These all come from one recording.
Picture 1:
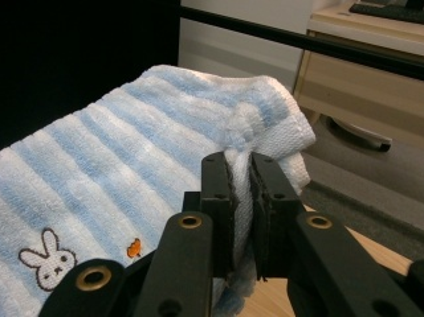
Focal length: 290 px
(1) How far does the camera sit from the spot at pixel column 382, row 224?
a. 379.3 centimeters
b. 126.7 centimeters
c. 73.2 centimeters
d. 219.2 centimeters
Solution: b.
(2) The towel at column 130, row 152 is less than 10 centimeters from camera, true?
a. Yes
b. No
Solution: b.
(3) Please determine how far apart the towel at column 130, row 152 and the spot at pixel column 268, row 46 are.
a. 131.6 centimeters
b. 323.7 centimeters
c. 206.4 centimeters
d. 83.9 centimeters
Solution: a.
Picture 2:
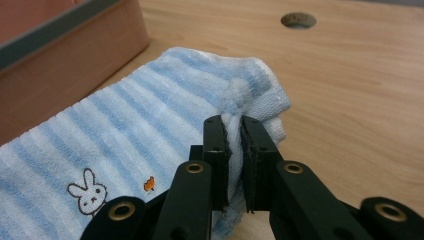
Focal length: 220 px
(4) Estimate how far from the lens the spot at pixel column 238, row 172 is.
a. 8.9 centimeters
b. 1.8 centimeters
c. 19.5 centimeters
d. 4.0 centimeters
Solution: a.
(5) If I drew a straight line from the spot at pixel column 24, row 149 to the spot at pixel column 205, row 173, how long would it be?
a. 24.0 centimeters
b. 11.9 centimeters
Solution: b.
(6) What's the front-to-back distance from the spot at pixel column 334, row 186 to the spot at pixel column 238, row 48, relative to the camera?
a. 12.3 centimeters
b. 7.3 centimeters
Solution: a.
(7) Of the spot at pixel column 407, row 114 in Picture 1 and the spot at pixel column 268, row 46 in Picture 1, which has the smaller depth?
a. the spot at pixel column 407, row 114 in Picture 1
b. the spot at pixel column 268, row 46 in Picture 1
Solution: a.
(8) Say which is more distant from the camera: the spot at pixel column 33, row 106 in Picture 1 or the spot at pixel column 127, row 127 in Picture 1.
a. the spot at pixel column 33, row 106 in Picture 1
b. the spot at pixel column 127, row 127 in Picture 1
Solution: a.
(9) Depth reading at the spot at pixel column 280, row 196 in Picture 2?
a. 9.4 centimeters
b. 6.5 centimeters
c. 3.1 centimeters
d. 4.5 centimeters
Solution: b.
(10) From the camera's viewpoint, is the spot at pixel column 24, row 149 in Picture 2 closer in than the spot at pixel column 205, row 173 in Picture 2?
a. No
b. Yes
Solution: a.
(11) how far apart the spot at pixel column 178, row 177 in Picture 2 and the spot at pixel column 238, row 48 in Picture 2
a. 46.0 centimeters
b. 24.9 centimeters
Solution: b.
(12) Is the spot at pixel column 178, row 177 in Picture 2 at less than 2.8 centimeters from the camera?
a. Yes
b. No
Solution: b.
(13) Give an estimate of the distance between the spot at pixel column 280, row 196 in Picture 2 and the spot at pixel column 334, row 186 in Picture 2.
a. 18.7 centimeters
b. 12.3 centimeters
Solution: b.
